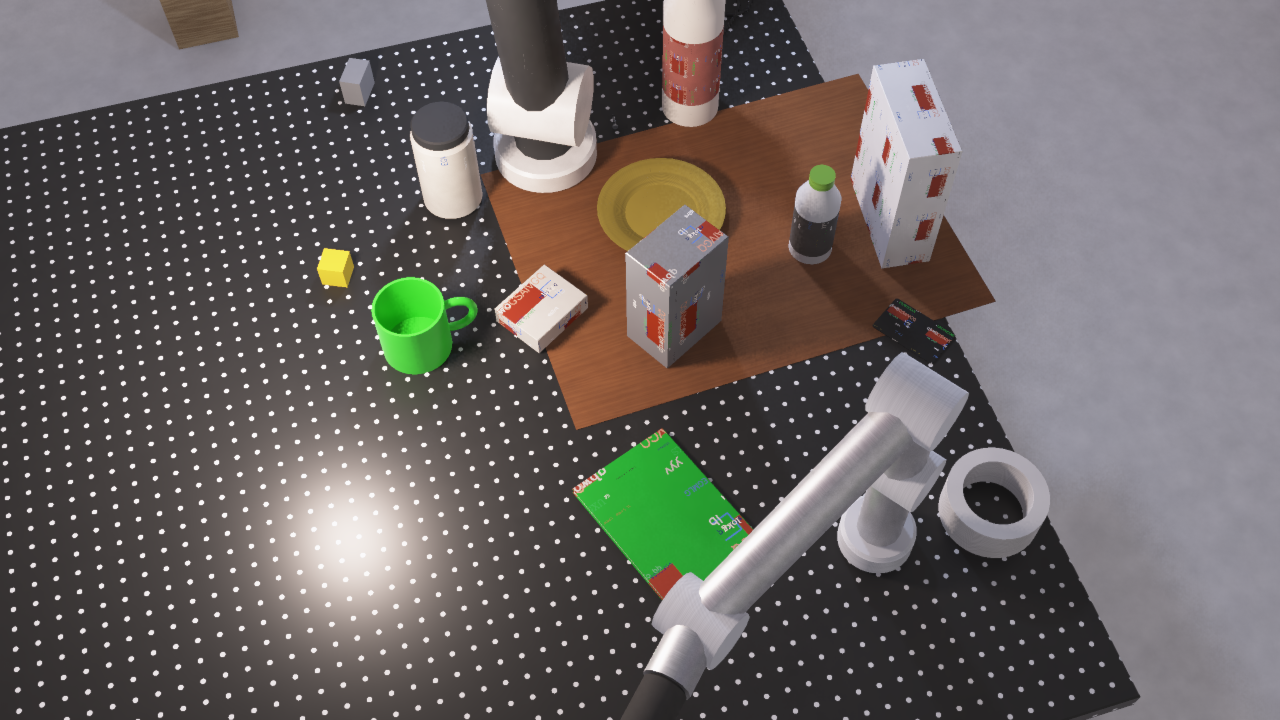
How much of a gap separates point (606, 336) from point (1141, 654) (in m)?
1.187

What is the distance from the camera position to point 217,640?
4.605ft

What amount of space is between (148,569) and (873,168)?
3.125 feet

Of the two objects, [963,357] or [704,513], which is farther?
[963,357]

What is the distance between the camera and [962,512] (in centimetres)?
142.8

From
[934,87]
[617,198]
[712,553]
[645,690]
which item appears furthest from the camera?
[617,198]

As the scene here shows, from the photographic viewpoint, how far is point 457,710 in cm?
136.3

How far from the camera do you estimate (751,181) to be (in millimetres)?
1734

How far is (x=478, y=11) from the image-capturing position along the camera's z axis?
3.036 m

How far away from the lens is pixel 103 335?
1.609 meters

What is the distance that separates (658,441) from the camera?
1519mm

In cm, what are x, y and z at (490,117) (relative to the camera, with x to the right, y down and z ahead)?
(-18.4, -29.8, 164.4)

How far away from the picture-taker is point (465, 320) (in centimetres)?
158.6

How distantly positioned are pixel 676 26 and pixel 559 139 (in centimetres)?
19.9

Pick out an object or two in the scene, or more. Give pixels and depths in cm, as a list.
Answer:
- card (914, 330): 160.8 cm

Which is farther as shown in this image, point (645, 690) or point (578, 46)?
point (578, 46)

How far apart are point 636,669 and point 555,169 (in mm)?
652

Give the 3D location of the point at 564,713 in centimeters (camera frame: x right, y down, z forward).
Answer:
(-7.7, 35.9, 136.1)
